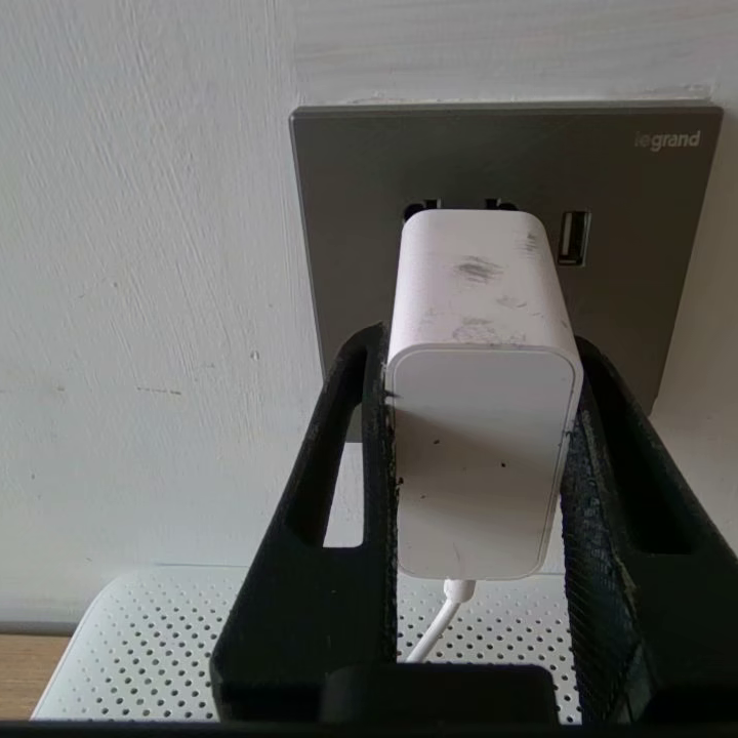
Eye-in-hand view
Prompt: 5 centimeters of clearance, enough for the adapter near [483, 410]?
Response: yes

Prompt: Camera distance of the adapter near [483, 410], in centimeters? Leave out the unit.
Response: 10.4

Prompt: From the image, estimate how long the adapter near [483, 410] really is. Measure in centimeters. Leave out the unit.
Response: 7.1

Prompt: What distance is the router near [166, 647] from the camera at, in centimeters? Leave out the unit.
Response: 20.2

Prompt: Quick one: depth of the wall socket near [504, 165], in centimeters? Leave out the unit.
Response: 12.9

